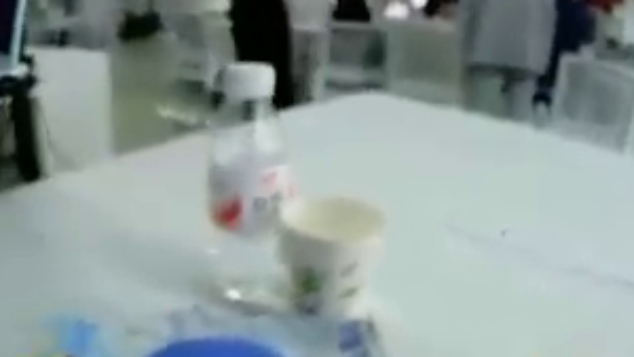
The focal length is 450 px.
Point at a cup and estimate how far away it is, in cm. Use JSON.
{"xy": [326, 235], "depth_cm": 28.5}
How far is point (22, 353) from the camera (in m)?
0.256
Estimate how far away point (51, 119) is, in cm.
173.6
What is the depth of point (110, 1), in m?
4.659
